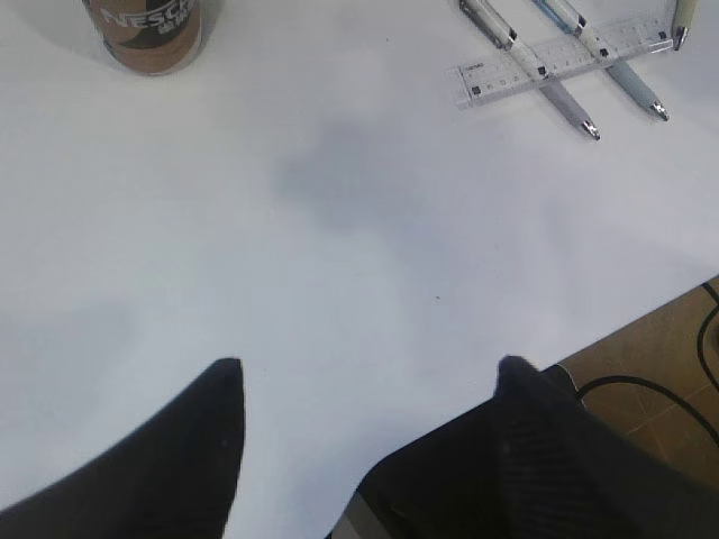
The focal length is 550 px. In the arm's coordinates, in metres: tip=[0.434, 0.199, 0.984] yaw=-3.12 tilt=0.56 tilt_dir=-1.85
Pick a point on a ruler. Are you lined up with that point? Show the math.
Ruler: pixel (495, 78)
Going straight down, the gripper lands at: (298, 360)
Error right in the image ≈ 0.125 m
Error up in the image ≈ 0.186 m
Image right, in the arm's axes = (cos(yaw), sin(yaw)) = (cos(-3.12), sin(-3.12)) = (-1.000, -0.022)
Image up, in the arm's axes = (-sin(yaw), cos(yaw)) = (0.022, -1.000)
Move = error right · image right + error up · image up = 0.125 · (-1.000, -0.022) + 0.186 · (0.022, -1.000) = (-0.121, -0.189) m
Target = tip + move = (0.434, 0.199) + (-0.121, -0.189) = (0.313, 0.010) m
Length of the move = √((-0.121)² + (-0.189)²) = 0.224 m
Lined up (within 0.02 m)? 0.224 ≥ 0.02, so no
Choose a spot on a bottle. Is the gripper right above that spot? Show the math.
Bottle: pixel (153, 36)
Going straight down, the gripper lands at: (298, 360)
Error right in the image ≈ -0.083 m
Error up in the image ≈ 0.167 m
Image right, in the arm's axes = (cos(yaw), sin(yaw)) = (cos(-3.12), sin(-3.12)) = (-1.000, -0.022)
Image up, in the arm's axes = (-sin(yaw), cos(yaw)) = (0.022, -1.000)
Move = error right · image right + error up · image up = -0.083 · (-1.000, -0.022) + 0.167 · (0.022, -1.000) = (0.087, -0.165) m
Target = tip + move = (0.434, 0.199) + (0.087, -0.165) = (0.521, 0.034) m
Length of the move = √(0.087² + (-0.165)²) = 0.187 m
Lined up (within 0.02 m)? 0.187 ≥ 0.02, so no
